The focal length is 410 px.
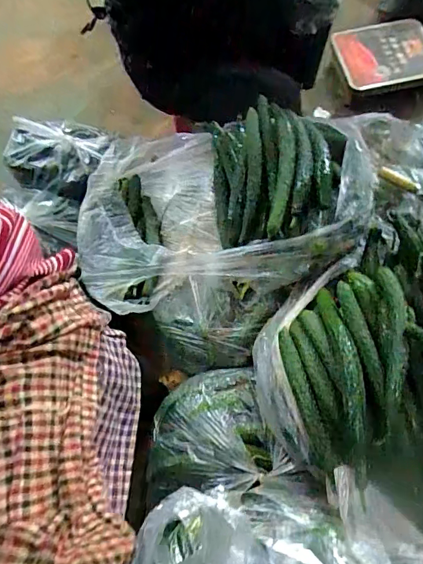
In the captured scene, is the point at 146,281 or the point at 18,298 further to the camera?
the point at 146,281

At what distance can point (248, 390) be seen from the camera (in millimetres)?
759

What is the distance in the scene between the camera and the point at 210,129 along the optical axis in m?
0.983

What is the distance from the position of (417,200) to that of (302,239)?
11.39 inches

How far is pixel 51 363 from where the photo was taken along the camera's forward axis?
0.232 meters

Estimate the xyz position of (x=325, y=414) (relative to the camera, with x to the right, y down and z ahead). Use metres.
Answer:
(0.180, 0.209, 0.623)

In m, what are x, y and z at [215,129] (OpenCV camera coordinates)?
(0.014, -0.335, 0.964)

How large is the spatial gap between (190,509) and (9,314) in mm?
249

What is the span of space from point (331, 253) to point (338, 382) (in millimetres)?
252

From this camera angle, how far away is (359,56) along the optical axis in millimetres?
1495

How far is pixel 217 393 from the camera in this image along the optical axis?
0.770m

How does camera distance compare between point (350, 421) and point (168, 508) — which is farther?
point (350, 421)

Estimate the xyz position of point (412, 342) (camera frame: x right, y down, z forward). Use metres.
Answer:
(0.309, 0.094, 0.602)

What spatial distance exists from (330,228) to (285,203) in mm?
96

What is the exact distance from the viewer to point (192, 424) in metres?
0.739

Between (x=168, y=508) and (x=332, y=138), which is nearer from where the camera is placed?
(x=168, y=508)

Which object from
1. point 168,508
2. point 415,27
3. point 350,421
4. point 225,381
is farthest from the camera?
point 415,27

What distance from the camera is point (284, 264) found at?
2.579 feet

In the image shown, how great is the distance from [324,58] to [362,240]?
1.043 m

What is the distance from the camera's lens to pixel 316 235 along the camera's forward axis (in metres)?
0.761

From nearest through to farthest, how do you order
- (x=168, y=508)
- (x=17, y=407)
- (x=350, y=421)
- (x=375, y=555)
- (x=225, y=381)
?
(x=17, y=407) → (x=168, y=508) → (x=375, y=555) → (x=350, y=421) → (x=225, y=381)

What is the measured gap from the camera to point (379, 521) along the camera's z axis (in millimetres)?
509

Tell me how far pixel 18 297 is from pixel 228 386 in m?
0.591
